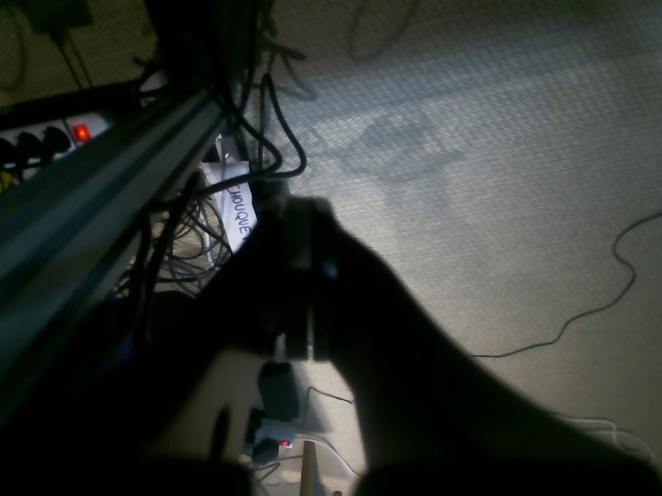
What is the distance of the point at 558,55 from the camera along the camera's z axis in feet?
1.705

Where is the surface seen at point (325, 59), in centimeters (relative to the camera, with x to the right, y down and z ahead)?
(-0.8, -25.4, 51.0)

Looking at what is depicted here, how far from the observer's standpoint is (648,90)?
547 mm

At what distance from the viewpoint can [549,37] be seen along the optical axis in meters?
0.509

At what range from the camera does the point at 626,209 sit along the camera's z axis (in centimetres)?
63.5

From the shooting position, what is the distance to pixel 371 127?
55.7 cm

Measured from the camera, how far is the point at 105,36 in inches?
18.94

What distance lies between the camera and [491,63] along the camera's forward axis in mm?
522

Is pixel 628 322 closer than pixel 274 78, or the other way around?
pixel 274 78

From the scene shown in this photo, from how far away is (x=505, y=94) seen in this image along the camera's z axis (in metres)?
0.542

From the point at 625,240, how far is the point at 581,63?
313 mm

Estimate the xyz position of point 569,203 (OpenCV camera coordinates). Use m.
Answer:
(0.376, -0.070, 0.627)

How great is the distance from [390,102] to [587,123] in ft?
0.929

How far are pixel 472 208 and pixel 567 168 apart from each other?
0.146 meters

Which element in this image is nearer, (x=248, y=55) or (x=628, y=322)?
(x=248, y=55)

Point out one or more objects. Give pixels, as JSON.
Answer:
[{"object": "metal frame beam", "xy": [32, 227]}]

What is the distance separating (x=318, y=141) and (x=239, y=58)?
155 mm
